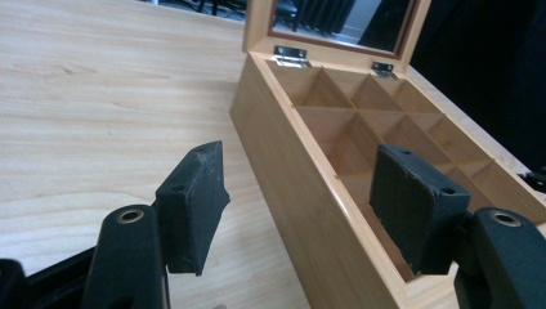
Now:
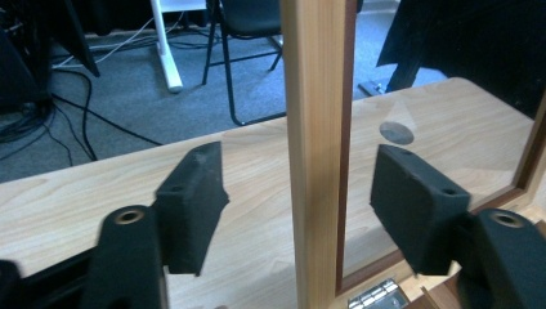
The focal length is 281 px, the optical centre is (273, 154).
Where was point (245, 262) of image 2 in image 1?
[207, 70]
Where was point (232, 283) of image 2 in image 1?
[195, 75]
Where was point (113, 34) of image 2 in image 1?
out of view
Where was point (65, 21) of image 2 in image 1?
out of view
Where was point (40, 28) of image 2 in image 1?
out of view
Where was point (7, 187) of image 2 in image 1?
out of view
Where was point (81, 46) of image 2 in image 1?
out of view
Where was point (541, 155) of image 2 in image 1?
[410, 29]
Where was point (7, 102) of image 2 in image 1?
out of view
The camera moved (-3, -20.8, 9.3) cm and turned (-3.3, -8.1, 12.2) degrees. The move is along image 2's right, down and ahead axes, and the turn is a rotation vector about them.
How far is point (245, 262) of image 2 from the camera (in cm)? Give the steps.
Same point in image 1: (207, 70)
Lens distortion: small
Without the rotation = (207, 70) rotated by (3.3, 8.1, -12.2) degrees = (229, 66)
Parallax in y = 66 - 262 = -196 px
Pixels from centre = 66 - 154 = -88 px
Depth = (focal length · move down - pixels from centre · move ahead) / parallax = (281 · (-20.8) - (-88) · 9.3) / (-196) = (-5844.8 - (-818.4)) / (-196) = -5026.4 / (-196) = 25.6 cm
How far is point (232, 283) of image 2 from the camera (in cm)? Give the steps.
Same point in image 1: (195, 75)
Lens distortion: small
Without the rotation = (195, 75) rotated by (3.3, 8.1, -12.2) degrees = (219, 74)
Parallax in y = 74 - 283 = -209 px
Pixels from centre = 74 - 154 = -80 px
Depth = (focal length · move down - pixels from centre · move ahead) / parallax = (281 · (-20.8) - (-80) · 9.3) / (-209) = (-5844.8 - (-744)) / (-209) = -5100.8 / (-209) = 24.4 cm
